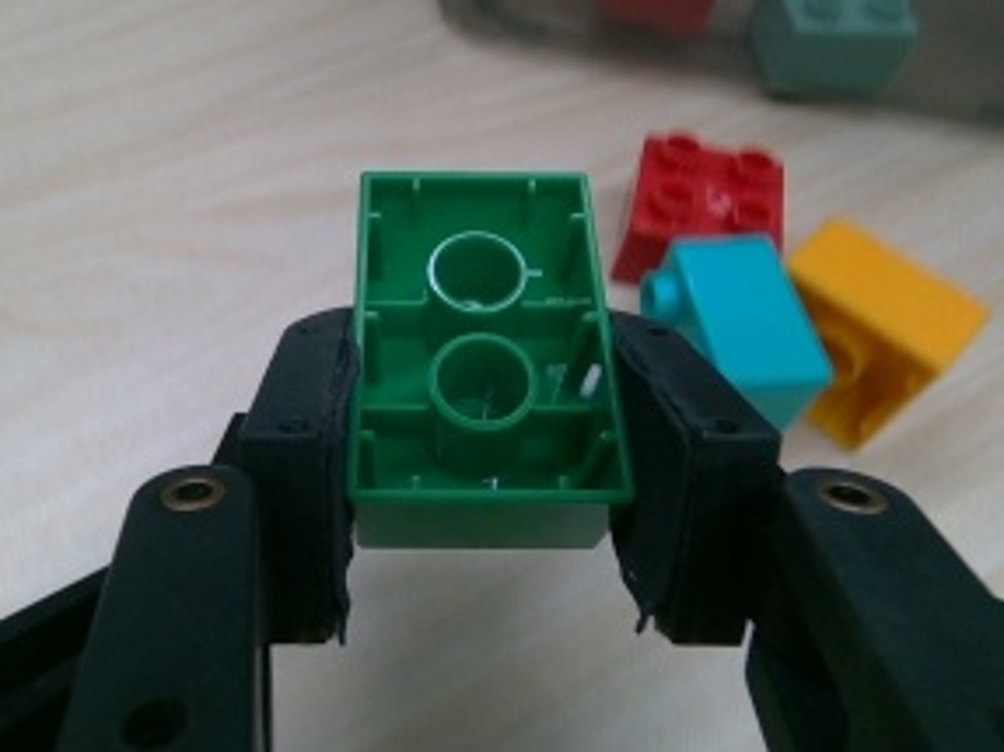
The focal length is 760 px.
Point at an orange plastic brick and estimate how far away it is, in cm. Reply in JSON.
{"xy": [897, 320], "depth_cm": 13.3}
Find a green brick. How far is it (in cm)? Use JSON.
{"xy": [488, 435], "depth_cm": 9.0}
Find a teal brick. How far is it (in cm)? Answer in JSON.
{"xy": [834, 26], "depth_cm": 19.3}
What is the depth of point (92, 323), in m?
0.17
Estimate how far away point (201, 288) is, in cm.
17.5
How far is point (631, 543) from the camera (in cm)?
8.7
